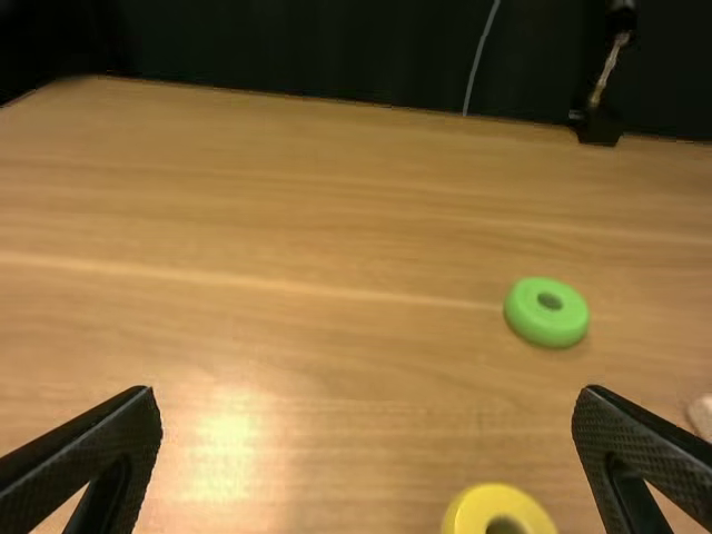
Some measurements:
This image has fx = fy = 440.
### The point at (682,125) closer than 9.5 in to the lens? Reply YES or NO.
NO

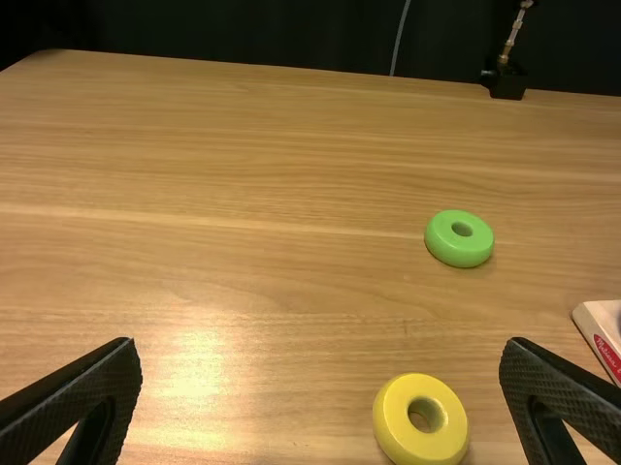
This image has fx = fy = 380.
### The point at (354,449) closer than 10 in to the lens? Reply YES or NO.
YES

